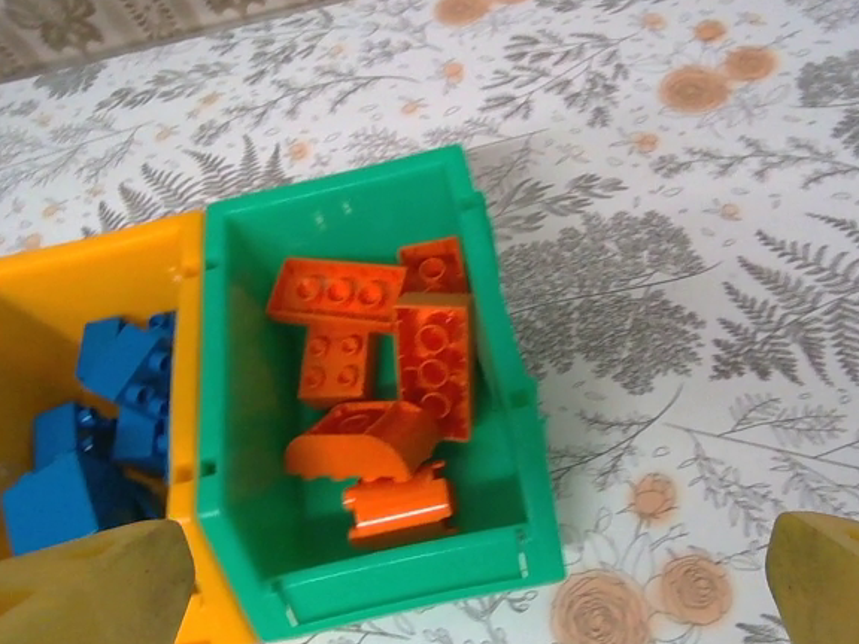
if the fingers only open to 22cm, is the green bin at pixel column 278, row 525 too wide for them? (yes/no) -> No.
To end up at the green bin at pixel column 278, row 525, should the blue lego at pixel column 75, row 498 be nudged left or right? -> Right.
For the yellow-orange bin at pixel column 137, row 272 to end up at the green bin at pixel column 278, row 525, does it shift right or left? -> Right.
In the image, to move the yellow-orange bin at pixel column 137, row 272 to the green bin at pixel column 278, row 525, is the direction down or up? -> Down.
